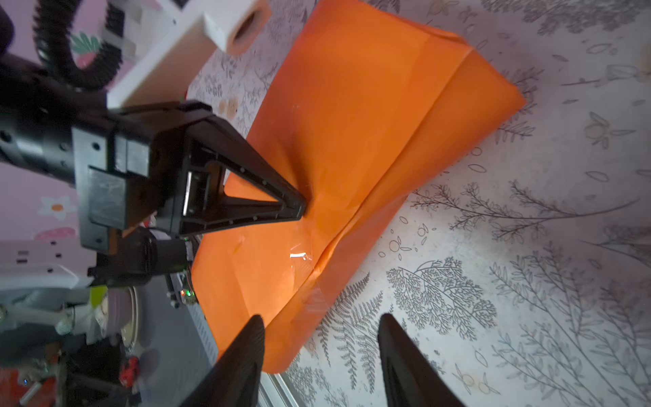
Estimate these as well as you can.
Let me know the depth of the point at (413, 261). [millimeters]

Around 187 millimeters.

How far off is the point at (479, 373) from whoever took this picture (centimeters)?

15.4 centimeters, roughly.

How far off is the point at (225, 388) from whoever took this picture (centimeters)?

Roughly 6.1 centimeters.

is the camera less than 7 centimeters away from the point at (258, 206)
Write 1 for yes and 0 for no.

0

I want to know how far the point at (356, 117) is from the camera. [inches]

The camera is 5.4 inches from the point at (356, 117).

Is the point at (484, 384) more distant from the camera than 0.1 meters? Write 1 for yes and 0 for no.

1

